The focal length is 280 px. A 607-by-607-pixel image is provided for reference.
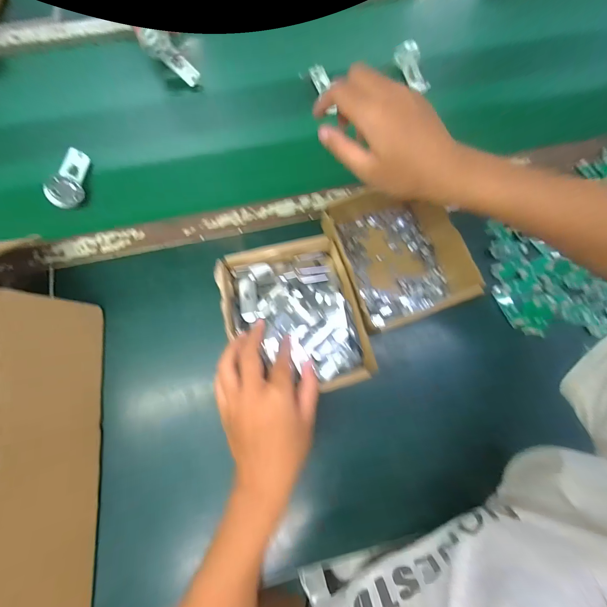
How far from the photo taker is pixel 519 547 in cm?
21.1

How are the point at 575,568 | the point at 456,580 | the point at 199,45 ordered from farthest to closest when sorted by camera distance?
the point at 199,45 → the point at 456,580 → the point at 575,568

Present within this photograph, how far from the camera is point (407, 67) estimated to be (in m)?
0.469

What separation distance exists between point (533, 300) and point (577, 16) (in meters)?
0.609

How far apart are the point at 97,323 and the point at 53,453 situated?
0.145 meters

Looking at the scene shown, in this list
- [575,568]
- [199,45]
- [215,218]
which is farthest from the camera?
[199,45]

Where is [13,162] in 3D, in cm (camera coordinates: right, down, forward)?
(-66.8, -32.5, 64.7)

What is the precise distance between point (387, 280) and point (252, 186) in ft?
2.769

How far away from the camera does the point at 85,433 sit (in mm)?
324

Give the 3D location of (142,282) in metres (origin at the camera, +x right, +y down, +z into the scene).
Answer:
(-0.210, -0.027, 0.366)

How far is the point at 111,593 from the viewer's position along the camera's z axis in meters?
0.287

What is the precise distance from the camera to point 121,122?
72.5 cm

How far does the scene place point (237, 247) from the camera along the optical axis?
38.5 cm

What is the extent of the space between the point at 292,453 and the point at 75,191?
0.449m

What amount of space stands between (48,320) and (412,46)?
652mm

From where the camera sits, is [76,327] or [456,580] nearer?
[456,580]

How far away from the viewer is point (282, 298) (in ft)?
1.108

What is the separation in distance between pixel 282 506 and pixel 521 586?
17.2cm

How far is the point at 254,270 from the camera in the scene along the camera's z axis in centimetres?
34.9

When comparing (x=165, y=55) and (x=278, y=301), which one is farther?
(x=165, y=55)

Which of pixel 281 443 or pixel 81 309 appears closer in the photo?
pixel 281 443

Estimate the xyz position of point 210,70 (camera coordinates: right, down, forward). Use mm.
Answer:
(-237, -594, 715)

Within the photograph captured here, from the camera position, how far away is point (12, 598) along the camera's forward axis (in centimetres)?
23.3
